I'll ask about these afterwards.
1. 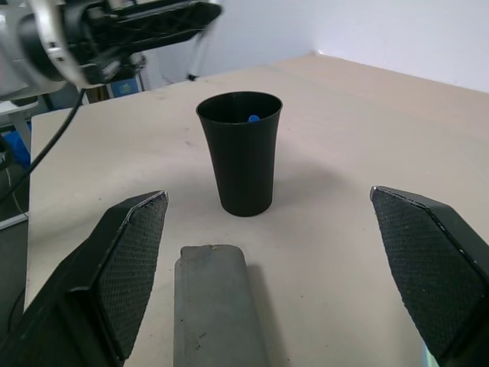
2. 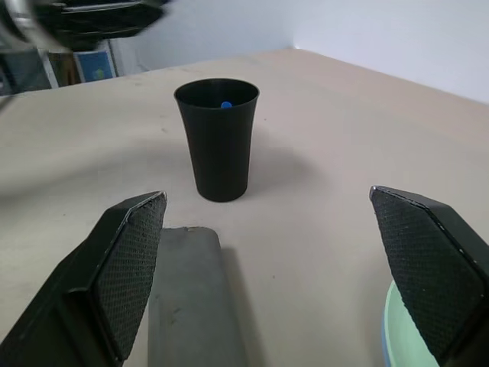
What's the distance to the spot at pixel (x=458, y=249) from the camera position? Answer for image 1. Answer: approx. 63 millimetres
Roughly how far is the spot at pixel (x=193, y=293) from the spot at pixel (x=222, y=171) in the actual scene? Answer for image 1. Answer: approx. 119 millimetres
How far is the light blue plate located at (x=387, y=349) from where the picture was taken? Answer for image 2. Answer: approx. 172 millimetres
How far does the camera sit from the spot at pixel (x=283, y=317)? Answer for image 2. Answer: approx. 212 millimetres
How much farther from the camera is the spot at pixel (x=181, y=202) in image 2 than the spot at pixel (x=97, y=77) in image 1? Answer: 114 millimetres
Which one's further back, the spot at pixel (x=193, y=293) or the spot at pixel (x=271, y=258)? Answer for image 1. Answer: the spot at pixel (x=271, y=258)
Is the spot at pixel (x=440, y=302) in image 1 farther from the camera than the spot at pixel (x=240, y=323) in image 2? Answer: no
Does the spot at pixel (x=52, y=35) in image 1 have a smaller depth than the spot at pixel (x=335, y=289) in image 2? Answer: yes
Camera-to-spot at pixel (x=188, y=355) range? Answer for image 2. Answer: approx. 169 millimetres
